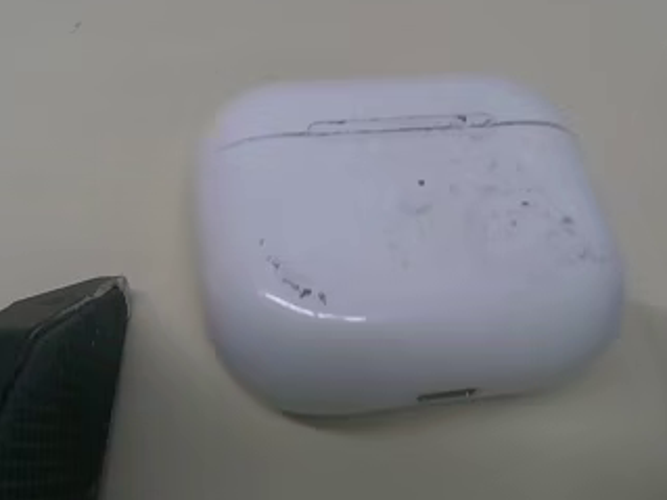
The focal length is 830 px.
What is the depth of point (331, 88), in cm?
10.8
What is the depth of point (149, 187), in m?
0.112
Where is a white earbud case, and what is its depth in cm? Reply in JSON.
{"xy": [404, 241], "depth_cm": 9.5}
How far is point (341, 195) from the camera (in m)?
0.098
